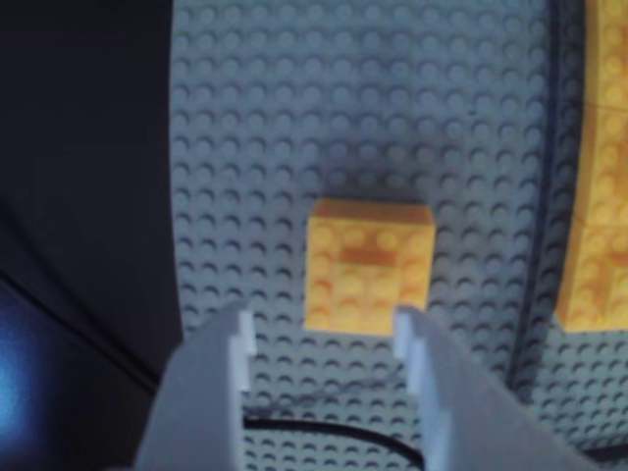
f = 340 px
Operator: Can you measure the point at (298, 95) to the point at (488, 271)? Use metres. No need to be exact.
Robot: 0.14 metres
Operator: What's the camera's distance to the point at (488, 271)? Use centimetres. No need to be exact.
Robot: 19 centimetres
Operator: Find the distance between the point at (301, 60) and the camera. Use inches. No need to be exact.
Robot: 6 inches
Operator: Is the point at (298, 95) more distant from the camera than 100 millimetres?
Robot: yes
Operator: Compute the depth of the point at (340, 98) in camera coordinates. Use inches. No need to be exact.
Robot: 6 inches
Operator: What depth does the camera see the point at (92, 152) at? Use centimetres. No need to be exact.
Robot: 18 centimetres
